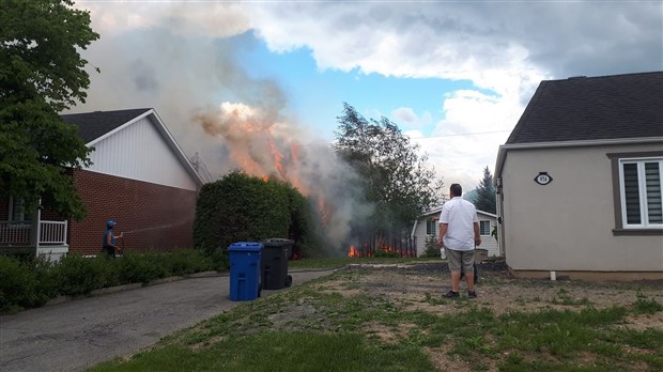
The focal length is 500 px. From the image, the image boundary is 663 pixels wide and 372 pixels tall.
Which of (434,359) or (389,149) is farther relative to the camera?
(389,149)

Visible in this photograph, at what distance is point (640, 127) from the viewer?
33.3 ft

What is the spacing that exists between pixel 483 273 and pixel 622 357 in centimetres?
737

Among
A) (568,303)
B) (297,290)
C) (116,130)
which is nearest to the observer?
(568,303)

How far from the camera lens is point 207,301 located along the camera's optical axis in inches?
359

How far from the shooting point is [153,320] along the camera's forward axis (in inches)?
303

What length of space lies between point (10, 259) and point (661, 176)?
493 inches

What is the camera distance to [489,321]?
5.23 metres

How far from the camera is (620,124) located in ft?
34.2

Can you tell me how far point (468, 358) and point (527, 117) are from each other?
8495 mm

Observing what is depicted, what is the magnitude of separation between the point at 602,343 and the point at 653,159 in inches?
277

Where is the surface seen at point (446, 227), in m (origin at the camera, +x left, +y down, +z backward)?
(-1.60, 0.57, -6.90)

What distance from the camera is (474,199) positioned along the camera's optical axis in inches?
2357

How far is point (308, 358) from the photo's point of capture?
175 inches

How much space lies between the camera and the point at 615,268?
388 inches

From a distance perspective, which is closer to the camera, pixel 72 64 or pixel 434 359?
pixel 434 359

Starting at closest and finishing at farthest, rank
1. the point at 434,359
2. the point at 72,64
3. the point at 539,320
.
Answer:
the point at 434,359
the point at 539,320
the point at 72,64

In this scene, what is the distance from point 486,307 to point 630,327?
5.06 ft

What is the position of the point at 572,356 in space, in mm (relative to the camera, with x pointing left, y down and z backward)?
(-2026, 1433, -4164)

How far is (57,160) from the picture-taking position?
35.6ft

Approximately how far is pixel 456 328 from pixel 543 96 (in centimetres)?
902

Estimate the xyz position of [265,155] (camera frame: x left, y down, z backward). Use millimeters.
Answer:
(3173, -1470, -23906)

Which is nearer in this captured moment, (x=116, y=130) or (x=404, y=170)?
(x=116, y=130)
